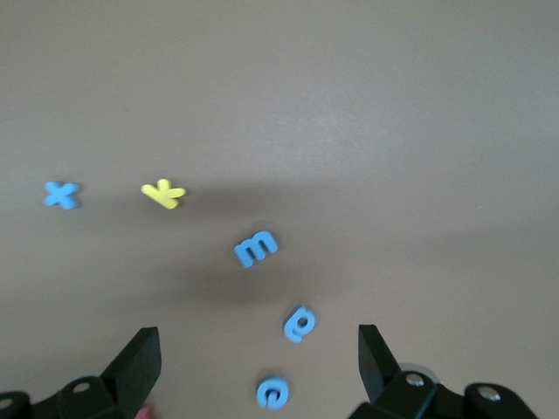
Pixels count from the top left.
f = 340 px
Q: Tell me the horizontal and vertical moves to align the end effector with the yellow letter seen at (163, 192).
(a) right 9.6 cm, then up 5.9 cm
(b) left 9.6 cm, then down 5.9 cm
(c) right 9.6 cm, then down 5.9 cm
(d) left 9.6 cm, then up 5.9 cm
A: d
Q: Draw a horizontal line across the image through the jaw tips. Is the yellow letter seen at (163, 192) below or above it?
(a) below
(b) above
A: b
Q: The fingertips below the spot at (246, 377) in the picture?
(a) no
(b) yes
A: a
